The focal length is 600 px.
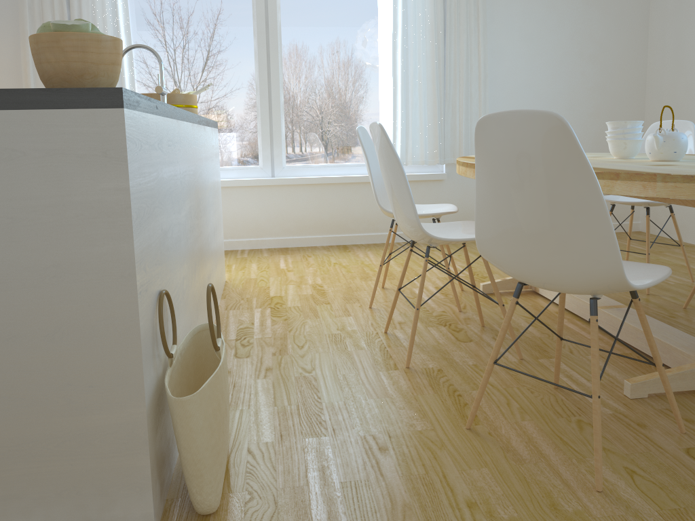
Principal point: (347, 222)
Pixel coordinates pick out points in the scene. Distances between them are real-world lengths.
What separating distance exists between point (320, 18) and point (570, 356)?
3.28m

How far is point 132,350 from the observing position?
1229 millimetres

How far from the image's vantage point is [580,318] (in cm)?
275

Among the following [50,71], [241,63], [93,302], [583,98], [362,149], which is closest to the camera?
[93,302]

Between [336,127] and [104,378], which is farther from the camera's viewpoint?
[336,127]

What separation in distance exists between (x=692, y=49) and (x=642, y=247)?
58.7 inches

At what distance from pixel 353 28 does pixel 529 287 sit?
250cm

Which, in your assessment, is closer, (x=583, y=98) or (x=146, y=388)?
(x=146, y=388)

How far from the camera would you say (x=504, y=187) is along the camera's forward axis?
1.51 m

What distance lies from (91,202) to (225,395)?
58 centimetres

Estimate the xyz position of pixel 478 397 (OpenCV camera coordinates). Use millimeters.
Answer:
(374, 502, 1721)

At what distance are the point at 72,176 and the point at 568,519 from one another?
1.27 meters

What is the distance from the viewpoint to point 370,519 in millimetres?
1337

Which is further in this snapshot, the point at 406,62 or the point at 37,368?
the point at 406,62

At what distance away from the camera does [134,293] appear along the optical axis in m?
1.21

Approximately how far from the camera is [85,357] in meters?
1.22

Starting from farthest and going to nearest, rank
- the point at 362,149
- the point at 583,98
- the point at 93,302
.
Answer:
the point at 583,98 > the point at 362,149 > the point at 93,302

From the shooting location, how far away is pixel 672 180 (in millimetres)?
1629

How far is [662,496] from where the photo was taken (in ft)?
4.58

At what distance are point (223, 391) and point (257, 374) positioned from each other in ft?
2.51

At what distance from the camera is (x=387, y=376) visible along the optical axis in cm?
213

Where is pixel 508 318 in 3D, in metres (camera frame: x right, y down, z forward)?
(0.45, 0.27, 1.68)

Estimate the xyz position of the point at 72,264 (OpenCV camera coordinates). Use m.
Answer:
(-0.54, 0.08, 1.19)
